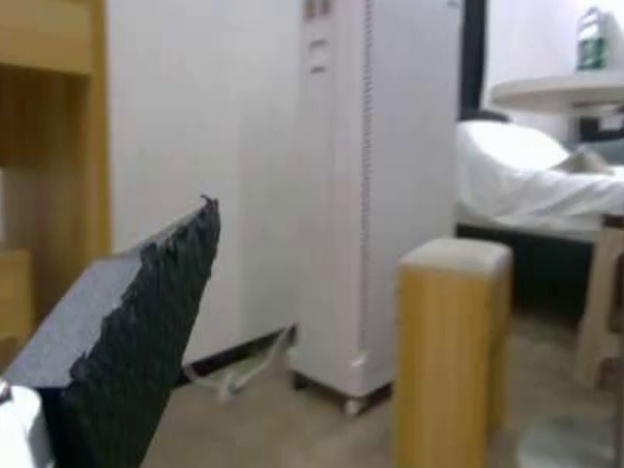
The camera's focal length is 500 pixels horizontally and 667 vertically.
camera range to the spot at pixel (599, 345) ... 165.6 cm
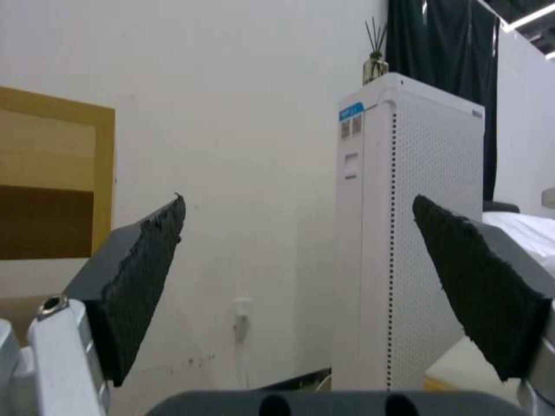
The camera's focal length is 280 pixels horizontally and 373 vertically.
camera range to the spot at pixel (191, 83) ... 117.9 cm
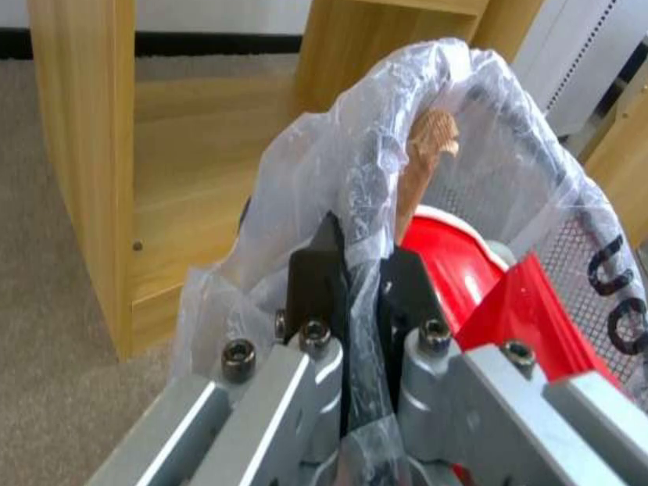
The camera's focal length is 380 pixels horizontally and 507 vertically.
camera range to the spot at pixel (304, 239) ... 14.6 cm
